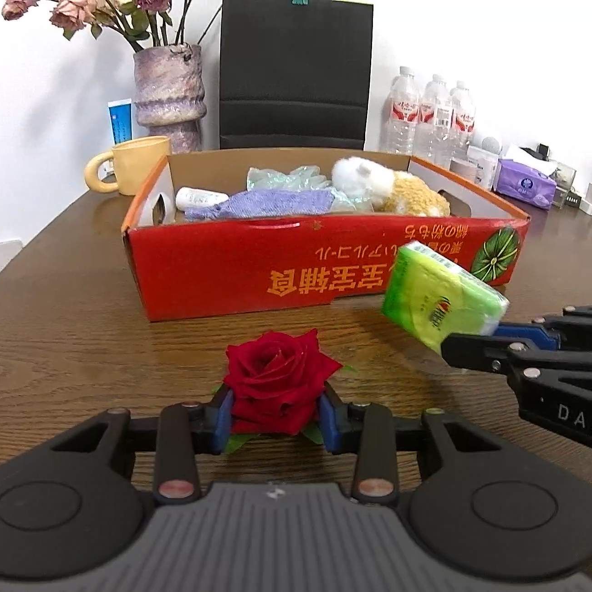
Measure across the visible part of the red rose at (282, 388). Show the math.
Actual size ≈ 4.6 cm
Edge pixels: (279, 332), (286, 435)
Size in the image = √((286 − 279)² + (435 − 332)²) = 103 px
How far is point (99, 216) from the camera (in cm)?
40.4
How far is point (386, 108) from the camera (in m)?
0.614
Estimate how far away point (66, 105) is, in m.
0.552
